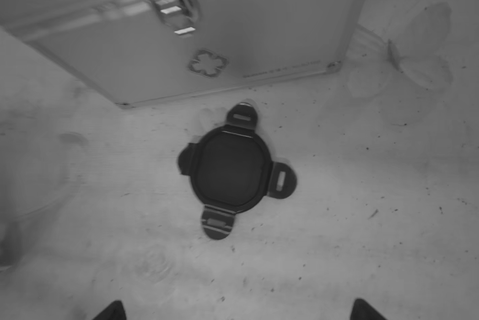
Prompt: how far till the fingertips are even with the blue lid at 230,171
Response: Roughly 15.2 centimetres ahead of the tips.

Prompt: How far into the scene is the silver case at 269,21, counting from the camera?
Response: It's roughly 16.9 centimetres from the lens.

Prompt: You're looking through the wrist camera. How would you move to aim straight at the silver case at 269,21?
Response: Move the gripper 2.3 centimetres to the right and 11.1 centimetres up.

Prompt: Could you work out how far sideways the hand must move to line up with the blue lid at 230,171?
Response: About 0.8 centimetres to the left, I think.

